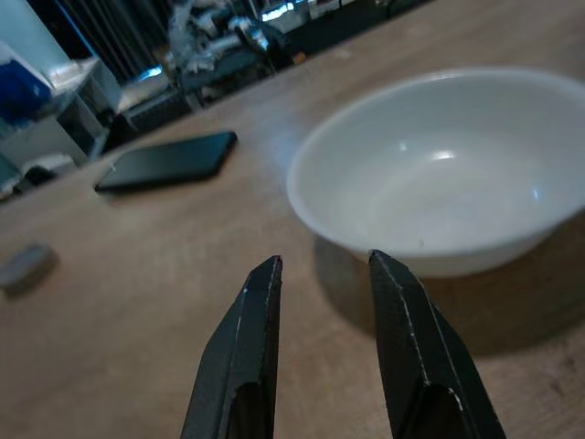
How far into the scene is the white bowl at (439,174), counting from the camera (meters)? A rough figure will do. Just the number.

0.23

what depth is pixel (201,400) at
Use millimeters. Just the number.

64

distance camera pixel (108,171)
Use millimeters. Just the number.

422

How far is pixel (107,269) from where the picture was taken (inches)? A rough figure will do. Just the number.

12

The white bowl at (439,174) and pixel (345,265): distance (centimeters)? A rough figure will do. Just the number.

8

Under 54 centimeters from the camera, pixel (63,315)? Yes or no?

yes

